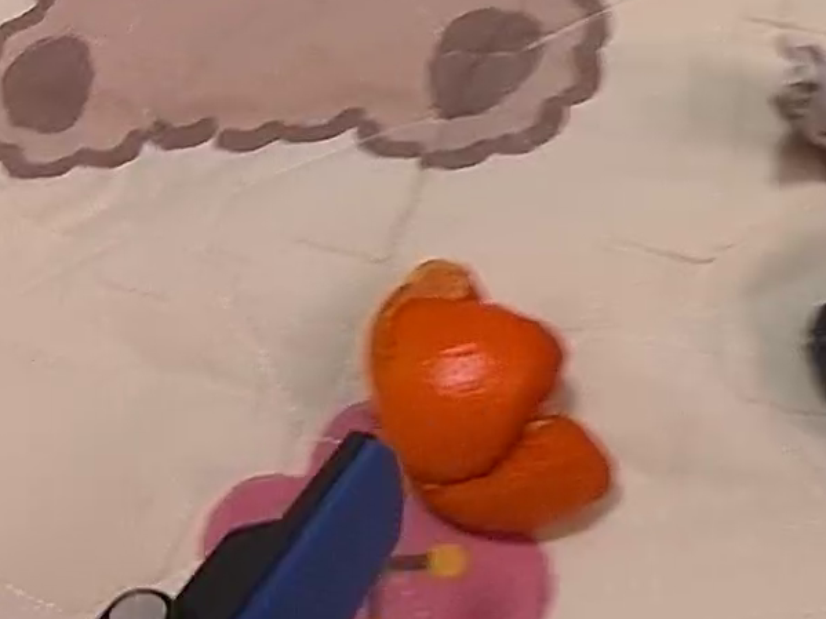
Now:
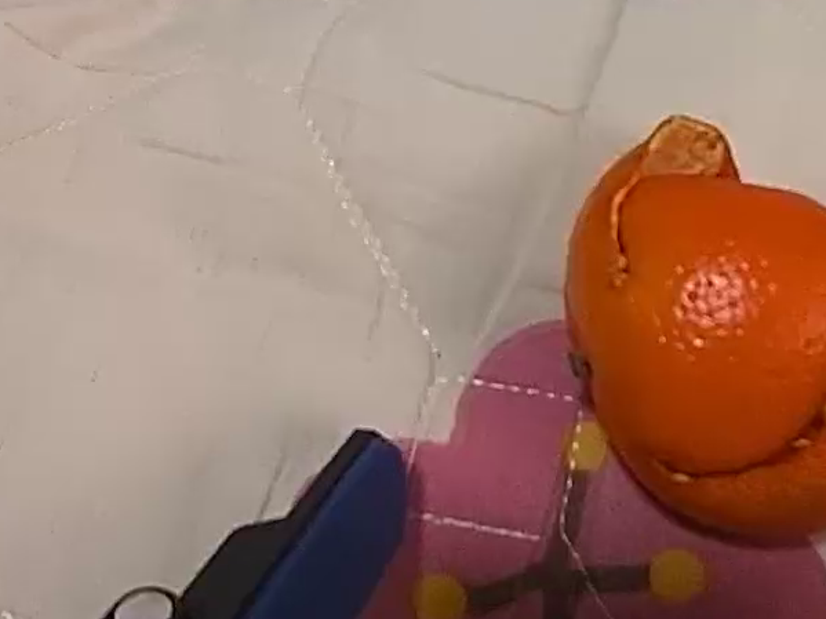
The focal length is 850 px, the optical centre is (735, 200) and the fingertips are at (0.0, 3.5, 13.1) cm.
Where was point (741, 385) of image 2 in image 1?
[455, 428]
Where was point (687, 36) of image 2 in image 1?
[465, 201]
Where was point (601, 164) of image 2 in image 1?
[386, 293]
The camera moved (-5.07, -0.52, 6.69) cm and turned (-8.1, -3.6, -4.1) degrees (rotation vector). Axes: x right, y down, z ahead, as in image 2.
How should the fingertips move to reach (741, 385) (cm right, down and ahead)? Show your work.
Same point in image 1: (455, 428)
Lens distortion: too large to triangulate
Depth by eye: about 10.9 cm
Right of the camera = (x - centre x) * depth / focal length = (741 - 735) * 10.9 / 850 = 0.1 cm
Down from the camera = (y - centre y) * depth / focal length = (385 - 200) * 10.9 / 850 = 2.4 cm
Offset = (right, down, depth) - fingertips = (0.1, 2.4, 10.9) - (0.0, 3.5, 13.1) = (0.1, -1.1, -2.2) cm
Is that point where the fingertips would close? maybe
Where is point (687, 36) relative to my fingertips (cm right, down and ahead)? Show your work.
Same point in image 1: (465, 201)
Lens distortion: too large to triangulate
Depth by eye: about 16.7 cm
Right of the camera = (x - centre x) * depth / focal length = (687 - 735) * 16.7 / 850 = -0.9 cm
Down from the camera = (y - centre y) * depth / focal length = (36 - 200) * 16.7 / 850 = -3.2 cm
Offset = (right, down, depth) - fingertips = (-0.9, -3.2, 16.7) - (0.0, 3.5, 13.1) = (-0.9, -6.7, 3.6) cm
Is that point where the fingertips would close? no
